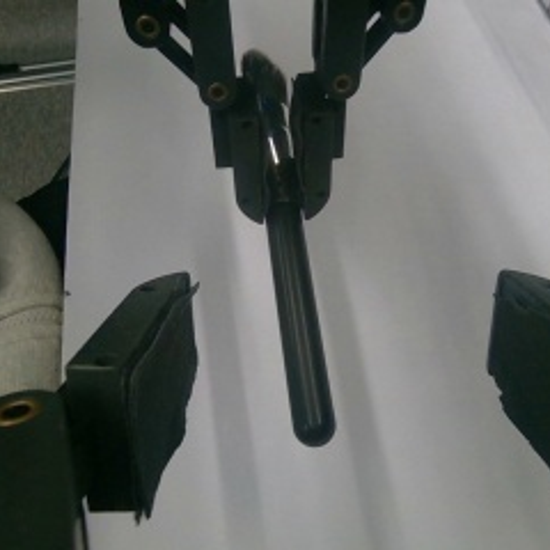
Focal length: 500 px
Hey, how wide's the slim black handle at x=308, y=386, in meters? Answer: about 0.011 m
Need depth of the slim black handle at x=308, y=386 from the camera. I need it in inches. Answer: about 5.3 in
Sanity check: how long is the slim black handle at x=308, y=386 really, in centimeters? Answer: about 7.4 cm
